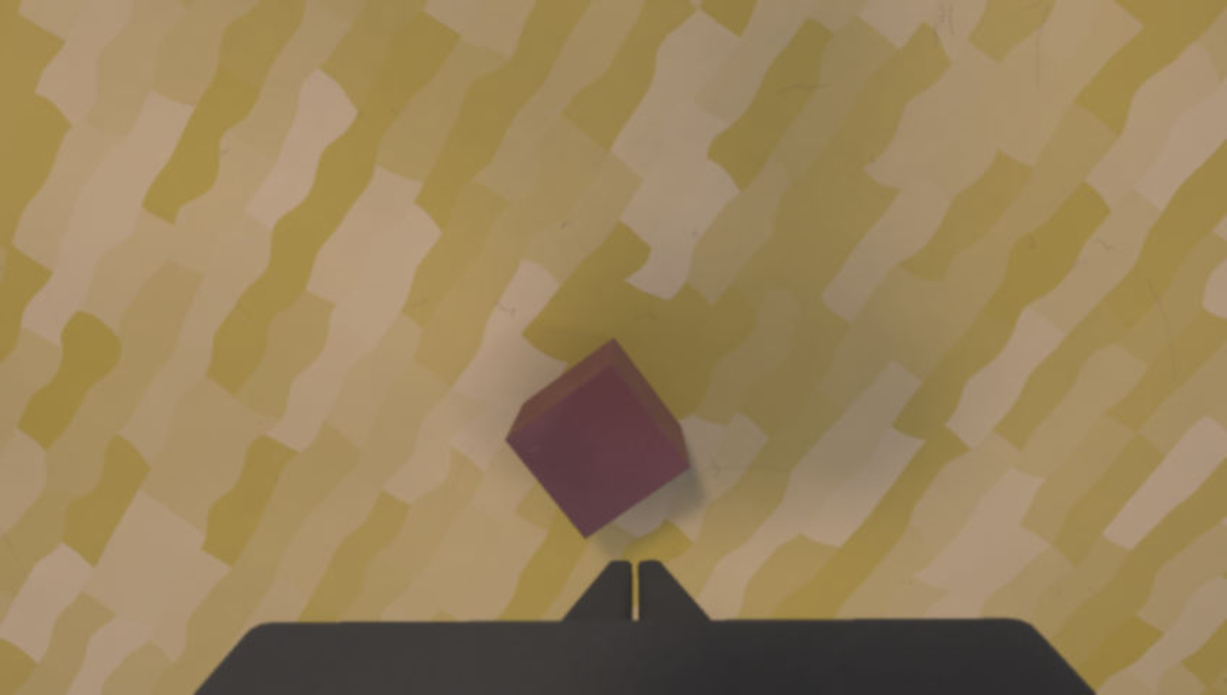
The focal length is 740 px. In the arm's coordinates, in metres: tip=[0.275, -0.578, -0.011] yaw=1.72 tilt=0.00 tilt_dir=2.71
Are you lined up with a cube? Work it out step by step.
Cube: pixel (599, 439)
Where the gripper would land: (633, 490)
Error right in the image ≈ -0.009 m
Error up in the image ≈ 0.014 m
Image right, in the arm's axes = (cos(yaw), sin(yaw)) = (cos(1.72), sin(1.72)) = (-0.149, 0.989)
Image up, in the arm's axes = (-sin(yaw), cos(yaw)) = (-0.989, -0.149)
Move = error right * image right + error up * image up = -0.009 * (-0.149, 0.989) + 0.014 * (-0.989, -0.149) = (-0.013, -0.011) m
Target = tip + move = (0.275, -0.578) + (-0.013, -0.011) = (0.262, -0.589) m
Length of the move = sqrt((-0.013)^2 + (-0.011)^2) = 0.017 m
Lined up (within 0.02 m)? 0.017 < 0.02, so yes
